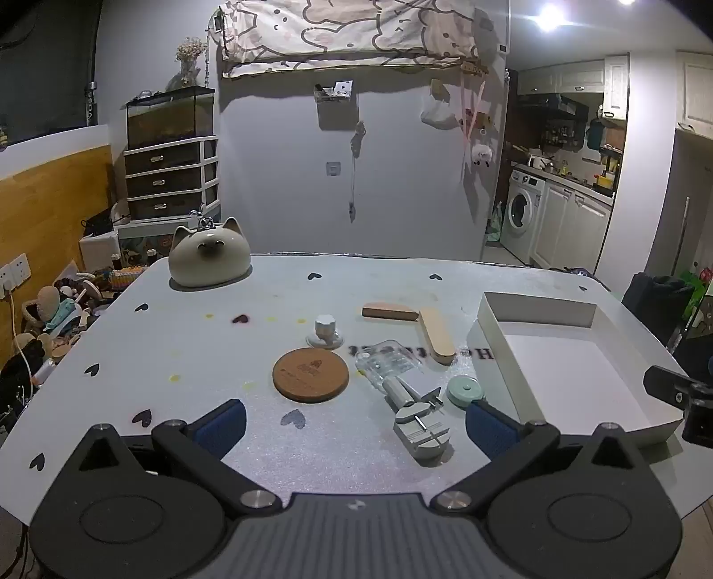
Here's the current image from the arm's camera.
How far is the table at (178, 348) from where the picture was taken, in centimeters? Number only. -> 45.3
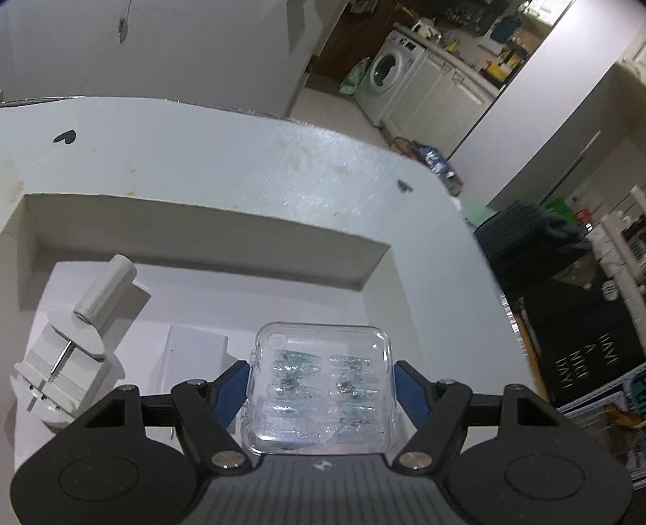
How far is the surface at (281, 37) from where the picture was taken, in centimeters? Number only. -> 75.5
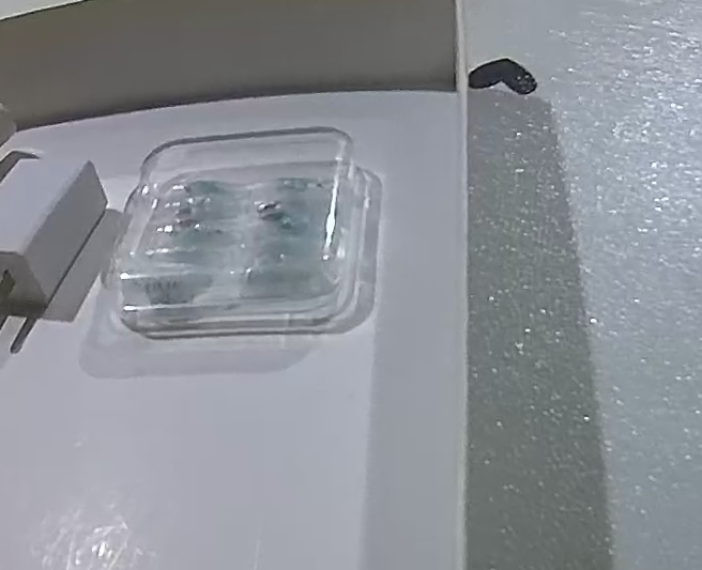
How far is the surface at (665, 352) from where the picture was taken, in centimeters? Number only. -> 20.4
